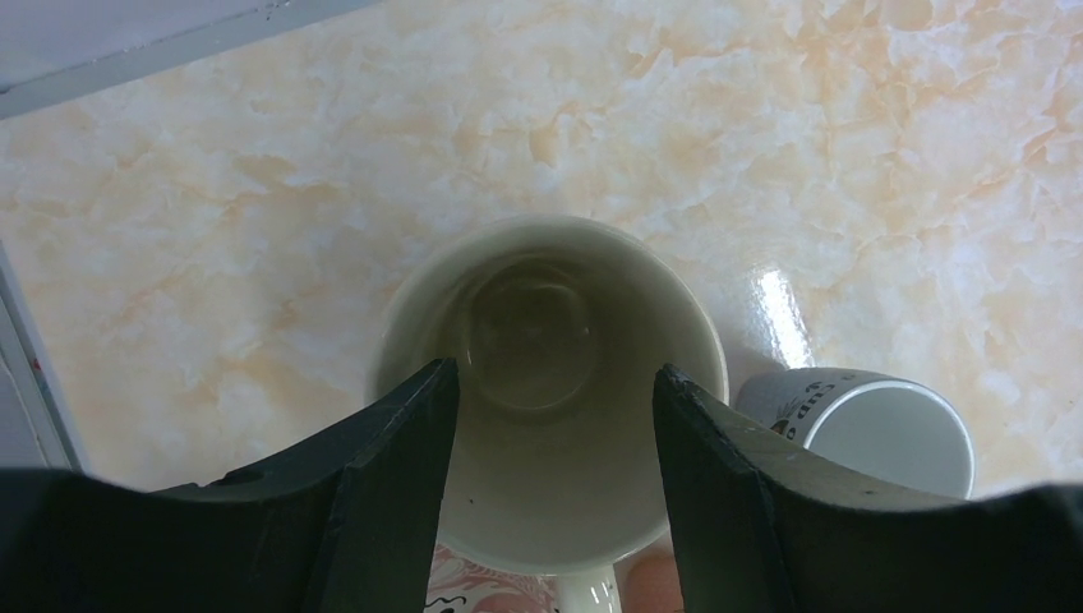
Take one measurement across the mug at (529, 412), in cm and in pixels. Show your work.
Physical size: about 9.1 cm
Edges: (452, 549), (629, 236)
Size in pixels = sqrt((629 - 452)^2 + (549 - 236)^2) = 360 px
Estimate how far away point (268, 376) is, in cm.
27.0
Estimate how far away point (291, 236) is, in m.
0.268
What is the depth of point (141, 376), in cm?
26.6
